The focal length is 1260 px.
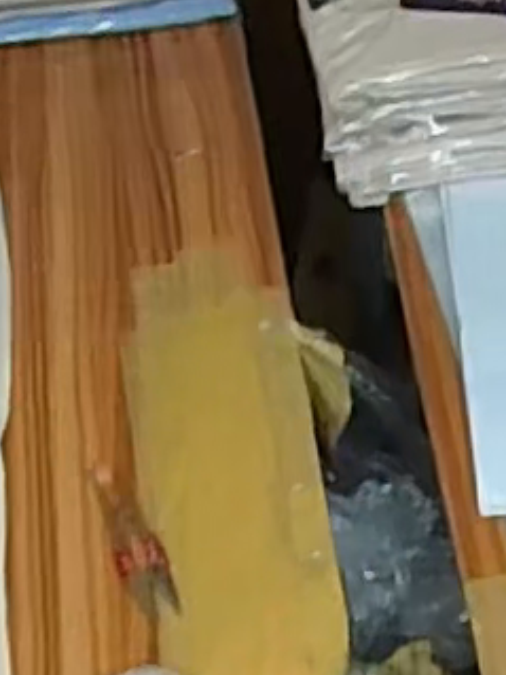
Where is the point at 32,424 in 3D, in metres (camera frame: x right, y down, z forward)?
(-0.132, 0.052, 0.760)

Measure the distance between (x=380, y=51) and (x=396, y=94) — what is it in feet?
0.091

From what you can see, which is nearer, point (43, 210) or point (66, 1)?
point (43, 210)

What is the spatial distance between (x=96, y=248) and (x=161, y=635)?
297mm

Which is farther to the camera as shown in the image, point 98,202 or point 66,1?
point 66,1

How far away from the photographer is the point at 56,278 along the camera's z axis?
0.840 m

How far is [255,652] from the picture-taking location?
2.115 ft

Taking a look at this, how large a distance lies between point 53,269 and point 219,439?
18.8cm

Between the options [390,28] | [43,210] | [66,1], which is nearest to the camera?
[390,28]

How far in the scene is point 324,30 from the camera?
809mm

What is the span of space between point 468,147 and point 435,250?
0.227ft

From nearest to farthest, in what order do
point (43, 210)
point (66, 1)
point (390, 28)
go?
1. point (390, 28)
2. point (43, 210)
3. point (66, 1)

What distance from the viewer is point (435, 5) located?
784 millimetres

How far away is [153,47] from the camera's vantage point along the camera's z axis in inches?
39.09

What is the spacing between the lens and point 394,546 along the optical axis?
0.789 meters

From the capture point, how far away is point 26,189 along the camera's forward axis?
2.943 feet

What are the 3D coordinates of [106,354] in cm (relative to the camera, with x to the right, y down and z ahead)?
(-9.1, 1.1, 79.0)

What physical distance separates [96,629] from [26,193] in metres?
0.350

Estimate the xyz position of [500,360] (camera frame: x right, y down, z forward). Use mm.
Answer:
(144, 14, 729)

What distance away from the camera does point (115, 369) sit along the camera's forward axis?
2.564ft

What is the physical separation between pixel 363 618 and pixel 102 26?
20.29 inches

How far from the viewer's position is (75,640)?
2.181ft
